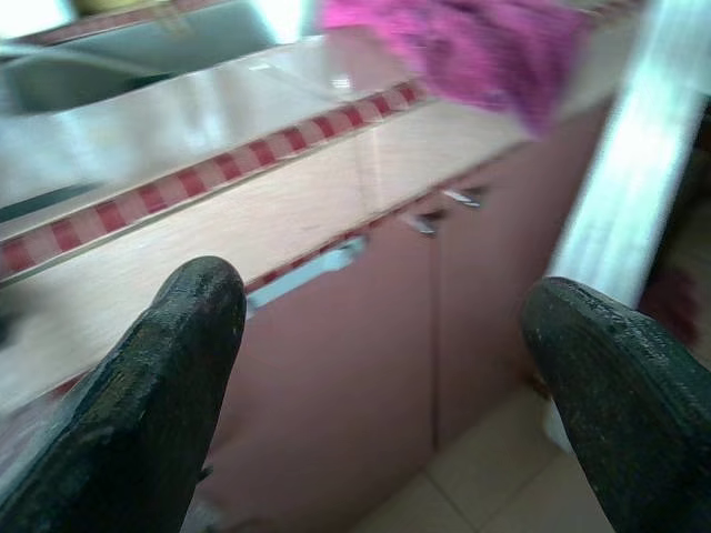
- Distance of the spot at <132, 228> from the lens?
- Close to 0.218 m.
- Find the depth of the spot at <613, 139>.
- Its depth is about 0.429 m.
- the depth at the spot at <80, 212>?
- About 0.220 m.
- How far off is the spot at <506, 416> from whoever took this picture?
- About 0.874 m from the camera.
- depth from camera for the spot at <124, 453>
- It's about 0.055 m away.
